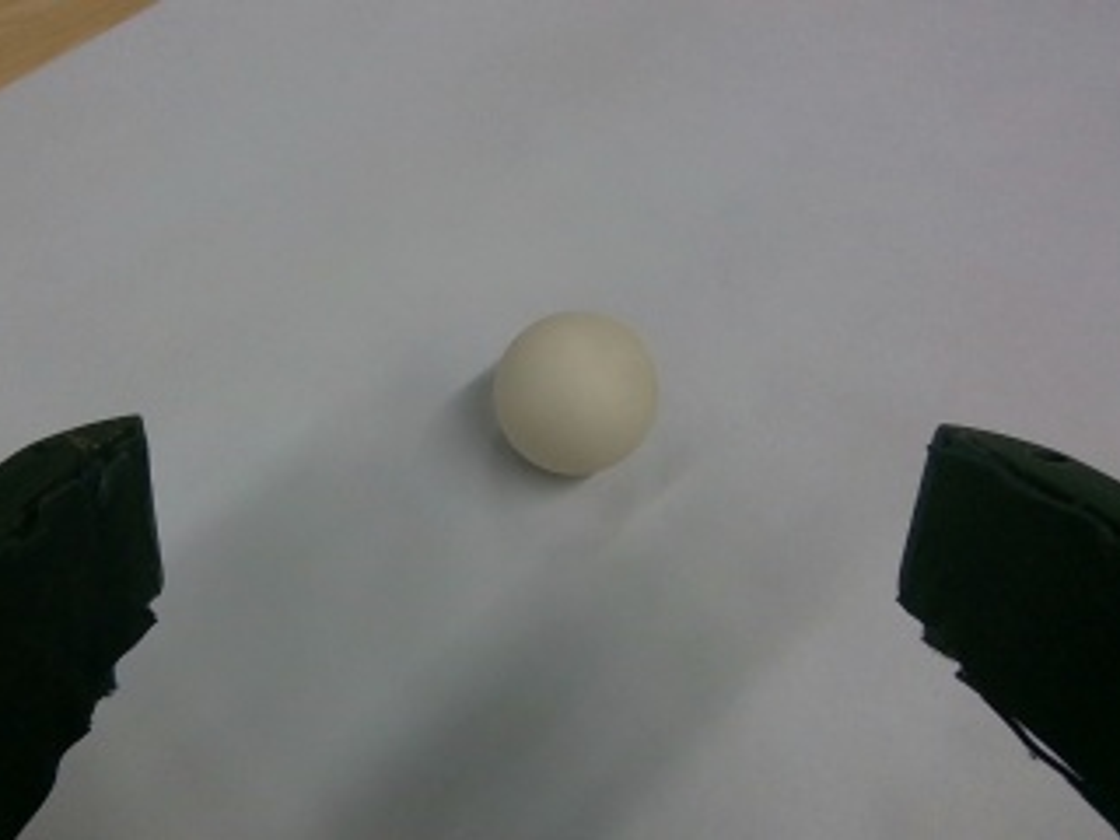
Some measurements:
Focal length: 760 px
Measured across, the ball comes to 4 cm.
